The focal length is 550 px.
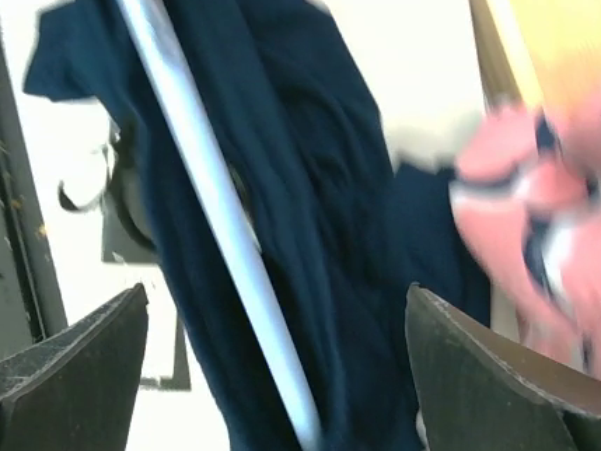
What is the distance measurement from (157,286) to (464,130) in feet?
0.822

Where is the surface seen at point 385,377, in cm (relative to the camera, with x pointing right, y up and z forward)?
(5.1, -9.0, 32.6)

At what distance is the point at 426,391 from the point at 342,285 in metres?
0.199

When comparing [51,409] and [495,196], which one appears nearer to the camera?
[51,409]

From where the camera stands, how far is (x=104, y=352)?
112 millimetres

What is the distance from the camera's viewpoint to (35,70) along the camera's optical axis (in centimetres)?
41.9

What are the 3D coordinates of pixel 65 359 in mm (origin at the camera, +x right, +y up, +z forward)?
(-41, -24, 95)

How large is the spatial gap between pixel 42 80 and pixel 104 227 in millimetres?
126

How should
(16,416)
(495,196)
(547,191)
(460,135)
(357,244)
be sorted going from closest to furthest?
(16,416) → (547,191) → (495,196) → (357,244) → (460,135)

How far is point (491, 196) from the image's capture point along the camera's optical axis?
0.324m

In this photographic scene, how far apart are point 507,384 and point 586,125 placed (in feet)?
0.599

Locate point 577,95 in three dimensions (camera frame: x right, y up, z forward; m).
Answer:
(0.220, 0.103, 0.439)

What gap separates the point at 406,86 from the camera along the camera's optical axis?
39.7 cm

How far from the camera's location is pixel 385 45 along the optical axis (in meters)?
0.397

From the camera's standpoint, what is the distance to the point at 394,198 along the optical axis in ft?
1.164

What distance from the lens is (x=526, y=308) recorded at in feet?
0.784

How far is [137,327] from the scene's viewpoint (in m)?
0.139

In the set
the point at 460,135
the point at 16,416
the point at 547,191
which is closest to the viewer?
the point at 16,416

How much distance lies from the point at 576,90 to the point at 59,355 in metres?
0.450

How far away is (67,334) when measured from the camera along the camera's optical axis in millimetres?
110

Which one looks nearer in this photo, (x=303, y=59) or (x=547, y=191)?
(x=547, y=191)

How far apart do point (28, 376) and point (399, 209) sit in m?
0.288

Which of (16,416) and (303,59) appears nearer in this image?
(16,416)
